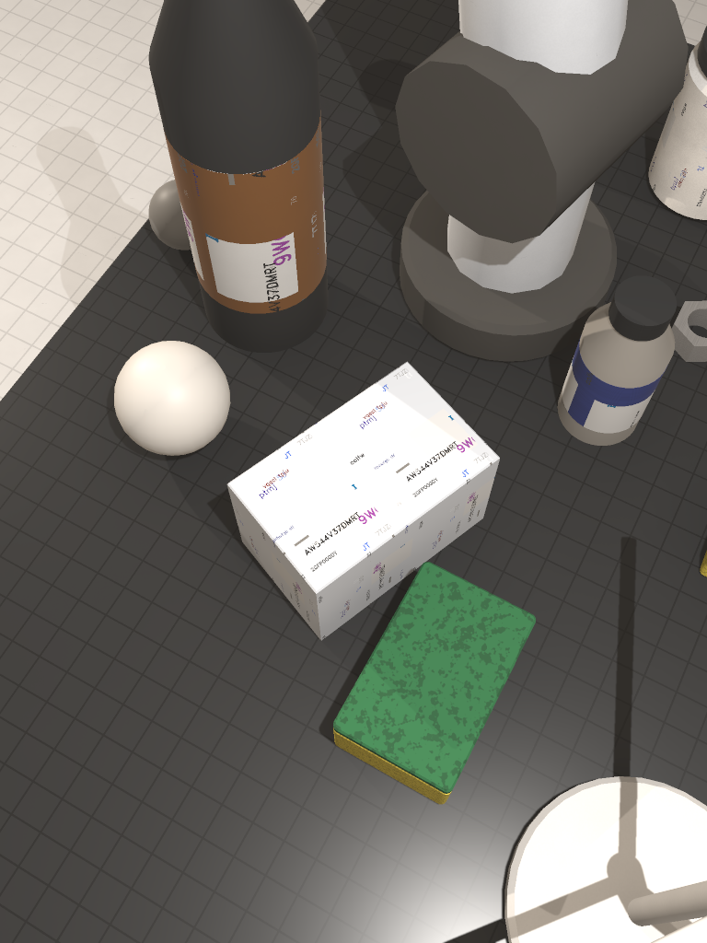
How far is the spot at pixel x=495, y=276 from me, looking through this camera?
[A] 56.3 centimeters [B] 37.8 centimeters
[A] 56.3 centimeters
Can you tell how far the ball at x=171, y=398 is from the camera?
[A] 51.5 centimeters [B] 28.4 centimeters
[A] 51.5 centimeters
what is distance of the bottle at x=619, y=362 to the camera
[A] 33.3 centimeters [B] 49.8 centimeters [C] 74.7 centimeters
[B] 49.8 centimeters
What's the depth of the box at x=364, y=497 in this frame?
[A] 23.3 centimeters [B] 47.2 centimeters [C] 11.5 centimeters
[B] 47.2 centimeters
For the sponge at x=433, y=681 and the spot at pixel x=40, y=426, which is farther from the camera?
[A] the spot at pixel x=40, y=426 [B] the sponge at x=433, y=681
[A] the spot at pixel x=40, y=426
